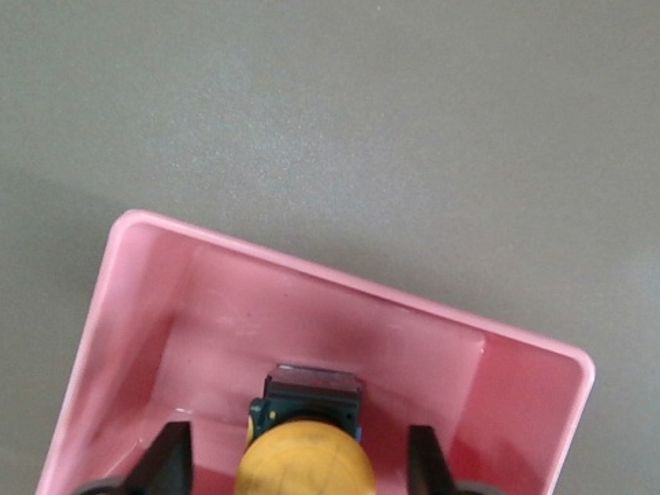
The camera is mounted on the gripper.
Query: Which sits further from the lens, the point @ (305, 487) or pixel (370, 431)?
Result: Pixel (370, 431)
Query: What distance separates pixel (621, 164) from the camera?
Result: ~21.9 cm
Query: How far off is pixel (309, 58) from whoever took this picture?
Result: ~21.5 cm
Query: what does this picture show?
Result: a pink plastic bin on a plain grey surface, with a round yellow-topped object with a dark green part in it and dark gripper fingers at the bottom edge.
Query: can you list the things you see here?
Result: a pink bin, an object with a round yellow top and a dark green part, two dark gripper fingers and a grey surface.
